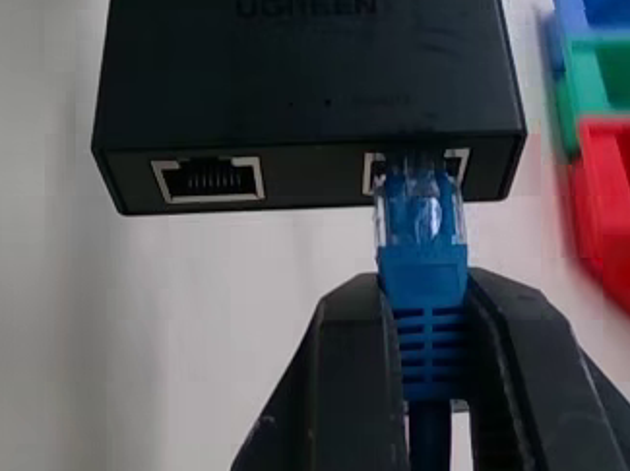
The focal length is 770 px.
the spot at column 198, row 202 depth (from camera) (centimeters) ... 11.9
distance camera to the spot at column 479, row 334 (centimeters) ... 8.5
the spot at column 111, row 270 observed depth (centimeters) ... 21.7
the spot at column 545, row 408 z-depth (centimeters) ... 6.6
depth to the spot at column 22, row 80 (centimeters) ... 22.5
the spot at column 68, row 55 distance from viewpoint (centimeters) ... 24.5
